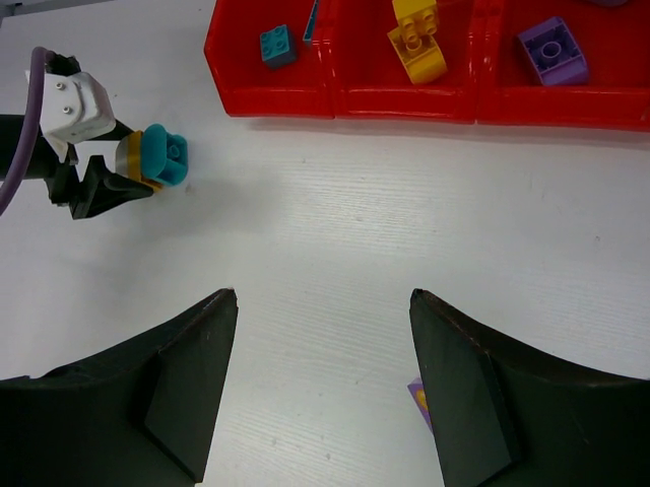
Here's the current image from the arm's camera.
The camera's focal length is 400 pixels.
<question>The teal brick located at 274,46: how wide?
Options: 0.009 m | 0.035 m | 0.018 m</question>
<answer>0.035 m</answer>
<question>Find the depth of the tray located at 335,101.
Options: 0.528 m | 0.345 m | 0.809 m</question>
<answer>0.345 m</answer>
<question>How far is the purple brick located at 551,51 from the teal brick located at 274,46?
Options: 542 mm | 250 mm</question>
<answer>250 mm</answer>
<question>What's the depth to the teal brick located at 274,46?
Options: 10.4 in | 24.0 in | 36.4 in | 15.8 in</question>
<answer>15.8 in</answer>
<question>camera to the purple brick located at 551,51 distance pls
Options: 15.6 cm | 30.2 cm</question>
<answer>30.2 cm</answer>
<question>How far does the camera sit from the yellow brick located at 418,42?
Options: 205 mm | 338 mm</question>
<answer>338 mm</answer>
